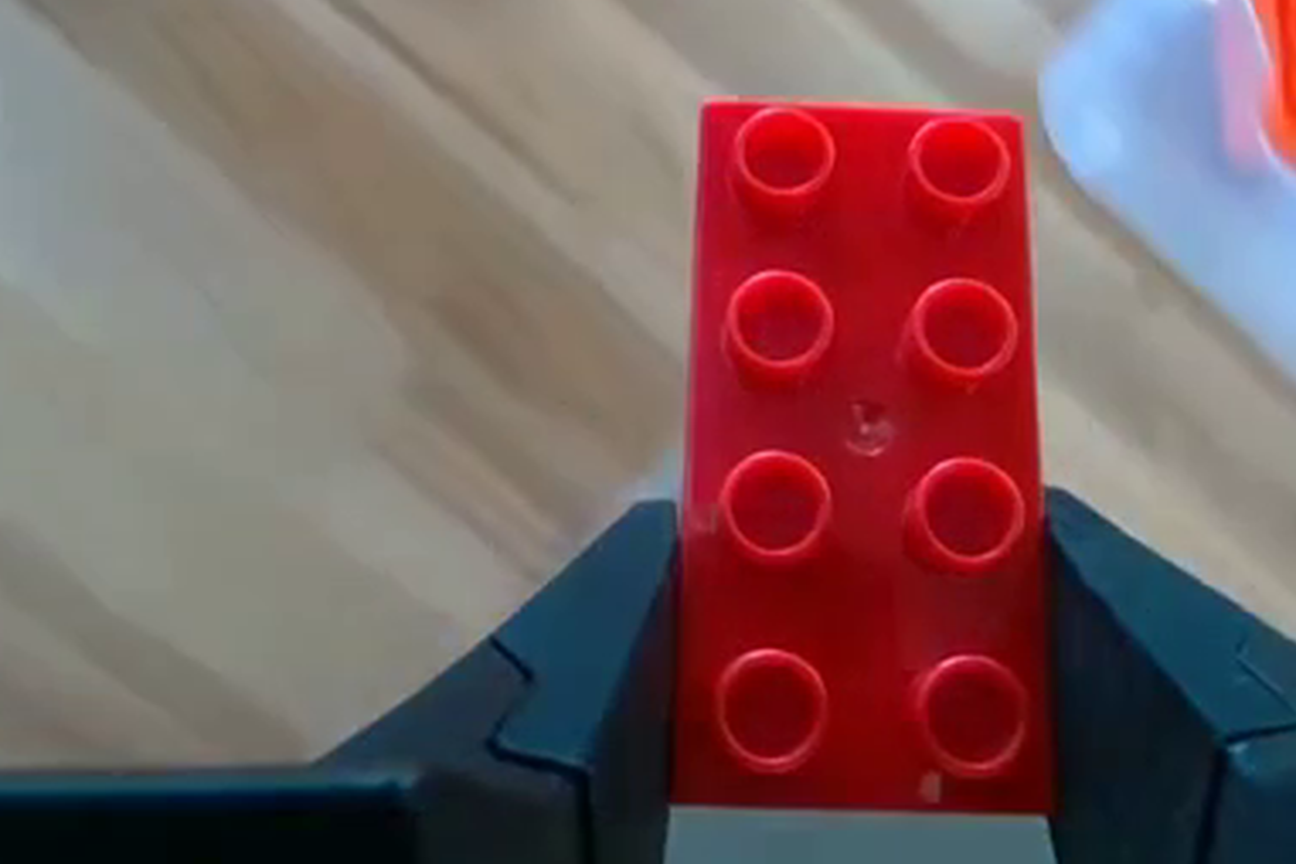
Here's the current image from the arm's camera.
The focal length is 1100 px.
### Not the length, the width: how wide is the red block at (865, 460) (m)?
Looks like 0.030 m.

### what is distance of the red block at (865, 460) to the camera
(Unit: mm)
I'd estimate 95 mm.

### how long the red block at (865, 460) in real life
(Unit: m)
That's around 0.062 m.

